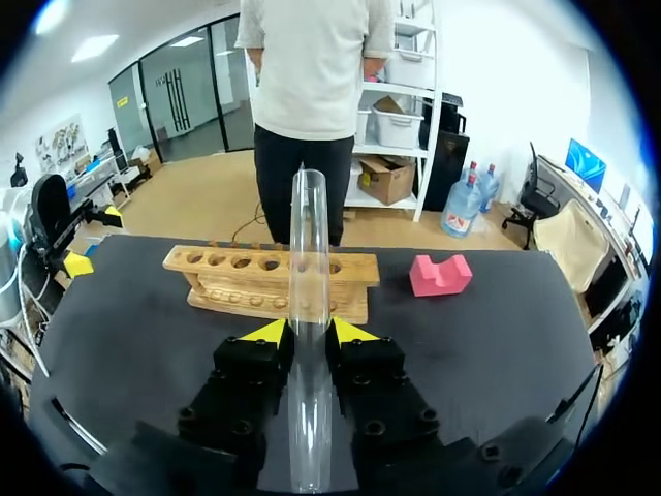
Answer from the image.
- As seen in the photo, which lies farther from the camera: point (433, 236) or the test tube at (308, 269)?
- Point (433, 236)
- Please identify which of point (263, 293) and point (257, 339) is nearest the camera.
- Point (257, 339)
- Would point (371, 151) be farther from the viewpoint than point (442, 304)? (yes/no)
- Yes
